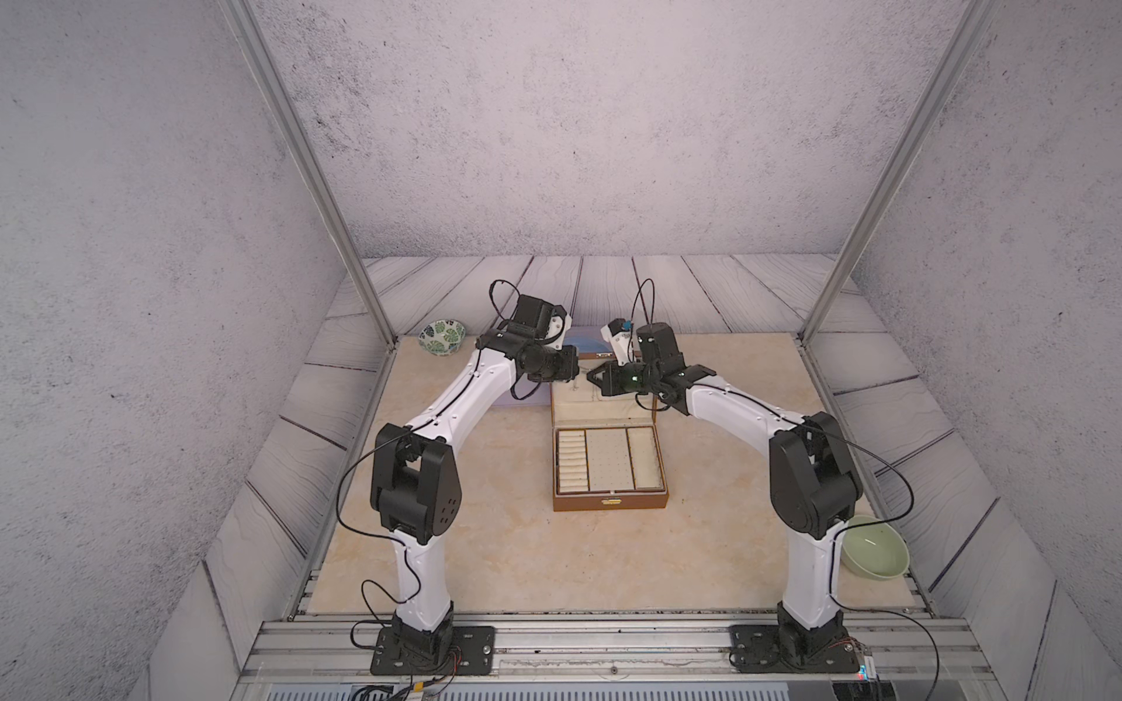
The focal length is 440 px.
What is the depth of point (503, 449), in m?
1.01
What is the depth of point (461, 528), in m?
0.89
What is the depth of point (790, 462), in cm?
51.9
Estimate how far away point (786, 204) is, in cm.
97.8
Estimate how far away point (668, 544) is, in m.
0.87
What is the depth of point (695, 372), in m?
0.73
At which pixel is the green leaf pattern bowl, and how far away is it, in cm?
(441, 336), 121.8 cm
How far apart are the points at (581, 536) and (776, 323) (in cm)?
81.2
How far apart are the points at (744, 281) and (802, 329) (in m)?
0.26
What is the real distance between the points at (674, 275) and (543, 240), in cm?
34.0
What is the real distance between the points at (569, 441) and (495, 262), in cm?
48.1
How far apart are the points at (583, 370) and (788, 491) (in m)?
0.48
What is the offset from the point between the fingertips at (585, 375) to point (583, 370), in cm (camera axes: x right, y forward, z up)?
-0.4, 0.0, 1.1
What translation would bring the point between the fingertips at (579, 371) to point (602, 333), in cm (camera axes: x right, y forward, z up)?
4.5, -3.6, 7.5
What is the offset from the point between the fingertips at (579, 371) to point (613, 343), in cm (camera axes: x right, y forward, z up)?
6.7, -4.9, 5.5
